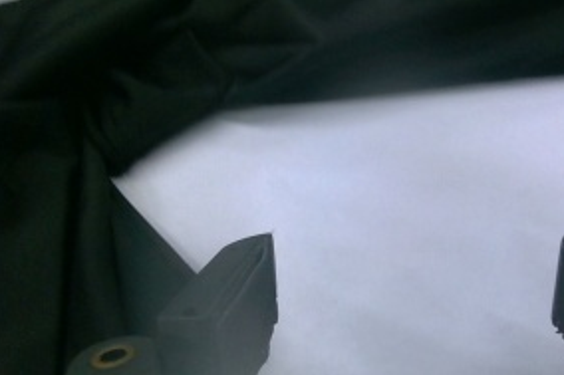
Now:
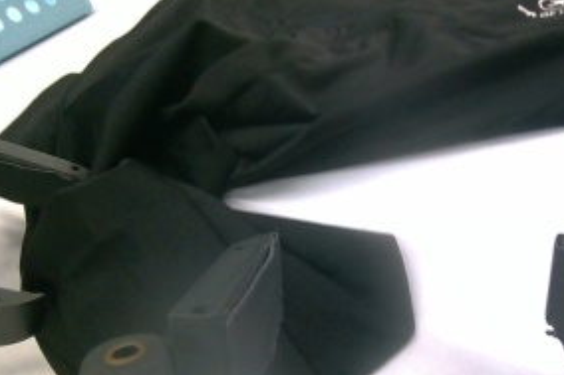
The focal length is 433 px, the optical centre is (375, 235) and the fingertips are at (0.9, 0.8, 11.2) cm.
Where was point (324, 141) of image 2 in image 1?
[328, 66]
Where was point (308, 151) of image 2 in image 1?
[311, 75]
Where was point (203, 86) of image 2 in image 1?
out of view
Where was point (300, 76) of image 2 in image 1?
out of view
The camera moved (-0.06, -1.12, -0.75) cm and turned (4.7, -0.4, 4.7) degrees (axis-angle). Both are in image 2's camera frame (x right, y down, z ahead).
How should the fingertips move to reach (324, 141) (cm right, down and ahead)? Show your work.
In image 1: (328, 66)
Lens distortion: small
Corrected for the turn = (328, 66) rotated by (-4.7, 0.4, -4.7) degrees = (320, 110)
Disparity in y = 110 − 141 = -31 px
Pixels from centre = 110 − 235 = -125 px
Depth = (focal length × move down − pixels from centre × move ahead) ÷ disparity = (433 × (-1.12) − (-125) × (-0.75)) ÷ (-31) = (-484.96 − 93.75) ÷ (-31) = -578.71 ÷ (-31) = 18.7 cm
Right of the camera = (x − centre x) × depth ÷ focal length = (324 − 375) × 18.7 ÷ 433 = -2.2 cm
Down from the camera = (y − centre y) × depth ÷ focal length = (141 − 235) × 18.7 ÷ 433 = -4.1 cm
From the fingertips = (right, down, depth) − fingertips = (-2.2, -4.1, 18.7) − (0.9, 0.8, 11.2) = (-3.1, -4.9, 7.5) cm
Between the fingers? no
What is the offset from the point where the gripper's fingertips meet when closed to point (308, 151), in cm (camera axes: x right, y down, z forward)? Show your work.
In image 1: (311, 75)
Lens distortion: small
Corrected for the turn = (311, 75) rotated by (-4.7, 0.4, -4.7) degrees = (305, 120)
Disparity in y = 120 − 151 = -31 px
Pixels from centre = 120 − 235 = -115 px
Depth = (focal length × move down − pixels from centre × move ahead) ÷ disparity = (433 × (-1.12) − (-115) × (-0.75)) ÷ (-31) = (-484.96 − 86.25) ÷ (-31) = -571.21 ÷ (-31) = 18.4 cm
Right of the camera = (x − centre x) × depth ÷ focal length = (308 − 375) × 18.4 ÷ 433 = -2.8 cm
Down from the camera = (y − centre y) × depth ÷ focal length = (151 − 235) × 18.4 ÷ 433 = -3.6 cm
From the fingertips = (right, down, depth) − fingertips = (-2.8, -3.6, 18.4) − (0.9, 0.8, 11.2) = (-3.7, -4.4, 7.2) cm
Between the fingers? no
